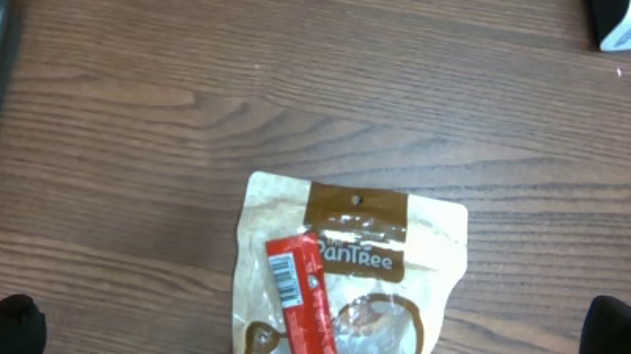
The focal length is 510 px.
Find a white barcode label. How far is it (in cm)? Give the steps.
Pixel: (280, 261)
Opposite edges: (280, 255), (291, 306)
Apparent span = √((291 - 280)² + (306 - 255)²) = 52 px
Physical span ≈ 3.2 cm
Distance from the camera = focal length × physical span / apparent span = 510 × 3.2 / 52 = 31.4 cm
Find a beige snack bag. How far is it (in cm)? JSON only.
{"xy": [392, 235], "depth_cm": 34.6}
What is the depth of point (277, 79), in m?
0.38
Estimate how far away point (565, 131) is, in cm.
37.6
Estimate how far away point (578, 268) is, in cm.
35.9
